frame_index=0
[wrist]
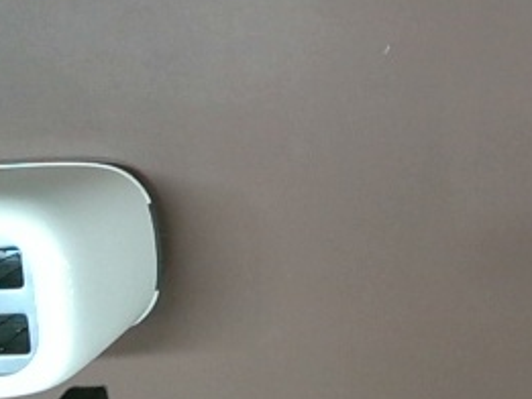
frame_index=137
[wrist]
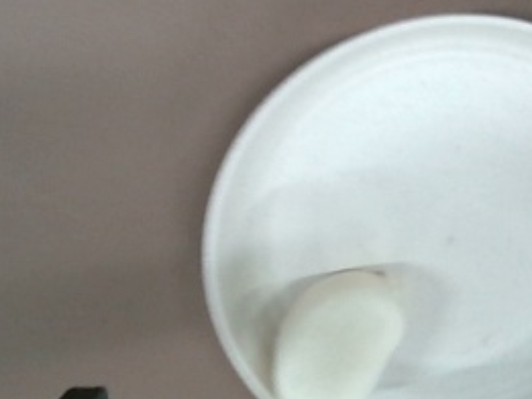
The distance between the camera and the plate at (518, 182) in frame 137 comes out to 318 mm.
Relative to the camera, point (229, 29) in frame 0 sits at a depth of 618 mm.
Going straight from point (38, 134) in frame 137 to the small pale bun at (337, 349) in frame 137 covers 146 mm.
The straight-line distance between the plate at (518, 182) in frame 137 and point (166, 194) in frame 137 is 146 mm.
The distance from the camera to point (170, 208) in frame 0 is 651 mm.
